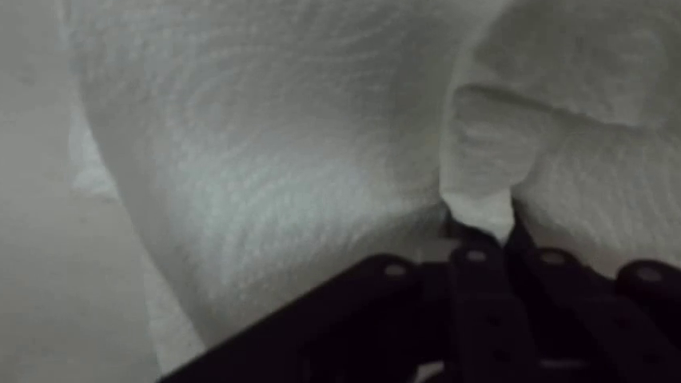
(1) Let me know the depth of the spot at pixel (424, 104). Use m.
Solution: 0.146 m, roughly.
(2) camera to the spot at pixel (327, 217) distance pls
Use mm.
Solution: It's about 156 mm away.
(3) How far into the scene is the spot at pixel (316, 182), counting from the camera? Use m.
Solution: Roughly 0.154 m.
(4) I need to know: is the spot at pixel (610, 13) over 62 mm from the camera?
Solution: yes
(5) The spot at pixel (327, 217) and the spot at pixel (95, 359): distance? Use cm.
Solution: I'd say 18.6 cm.
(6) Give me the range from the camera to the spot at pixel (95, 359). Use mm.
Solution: I'd say 287 mm.
